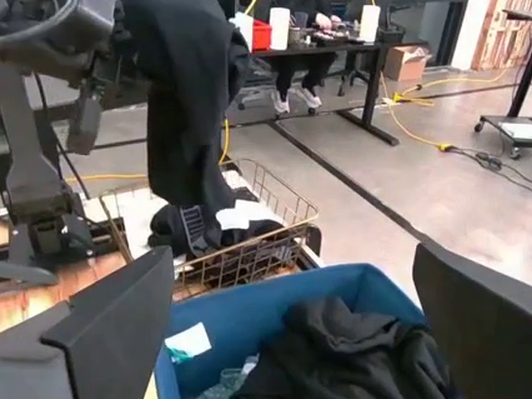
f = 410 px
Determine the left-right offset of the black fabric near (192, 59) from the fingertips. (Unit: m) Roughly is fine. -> left by 0.08 metres
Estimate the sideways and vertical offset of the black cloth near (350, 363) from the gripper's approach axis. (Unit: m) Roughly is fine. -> right by 0.07 metres / down by 0.24 metres
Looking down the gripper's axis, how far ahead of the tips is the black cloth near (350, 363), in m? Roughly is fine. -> 0.21 metres
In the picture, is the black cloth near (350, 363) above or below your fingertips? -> below
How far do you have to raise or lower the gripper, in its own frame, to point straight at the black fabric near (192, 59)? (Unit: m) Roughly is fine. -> up by 0.04 metres
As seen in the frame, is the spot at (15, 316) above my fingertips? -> no
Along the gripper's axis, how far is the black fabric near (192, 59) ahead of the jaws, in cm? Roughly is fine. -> 30 centimetres
